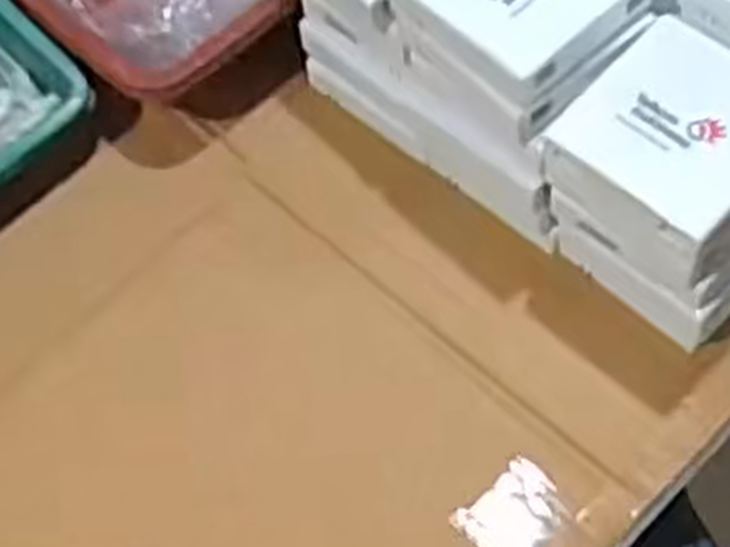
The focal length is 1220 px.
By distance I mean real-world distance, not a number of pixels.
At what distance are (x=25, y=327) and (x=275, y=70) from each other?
0.191m

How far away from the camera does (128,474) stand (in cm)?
59.5

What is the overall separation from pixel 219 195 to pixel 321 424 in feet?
0.455

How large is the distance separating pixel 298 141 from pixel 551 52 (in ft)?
0.591

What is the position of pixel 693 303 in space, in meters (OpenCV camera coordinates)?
(0.146, 0.013, 0.540)

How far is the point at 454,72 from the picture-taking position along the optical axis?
1.834 ft

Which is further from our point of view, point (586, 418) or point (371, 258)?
point (371, 258)

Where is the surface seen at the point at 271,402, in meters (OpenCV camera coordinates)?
(-0.047, 0.065, 0.610)

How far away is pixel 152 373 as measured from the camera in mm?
616

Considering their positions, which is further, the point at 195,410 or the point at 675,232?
the point at 195,410

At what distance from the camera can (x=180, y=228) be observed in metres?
0.647

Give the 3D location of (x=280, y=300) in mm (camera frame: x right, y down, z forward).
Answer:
(-43, 14, 631)

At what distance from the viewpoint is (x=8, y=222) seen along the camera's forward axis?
64.8 cm

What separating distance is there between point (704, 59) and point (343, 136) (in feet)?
0.675

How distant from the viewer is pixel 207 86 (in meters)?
0.669

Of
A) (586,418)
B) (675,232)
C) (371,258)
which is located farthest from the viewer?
(371,258)

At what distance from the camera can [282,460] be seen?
59.9 cm

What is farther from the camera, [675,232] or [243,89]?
[243,89]

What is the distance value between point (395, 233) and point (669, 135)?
0.165m

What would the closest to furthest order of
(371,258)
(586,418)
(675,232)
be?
(675,232)
(586,418)
(371,258)

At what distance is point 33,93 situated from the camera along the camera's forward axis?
2.206ft

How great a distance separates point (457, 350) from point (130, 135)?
0.215 m

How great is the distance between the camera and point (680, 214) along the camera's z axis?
1.663 ft
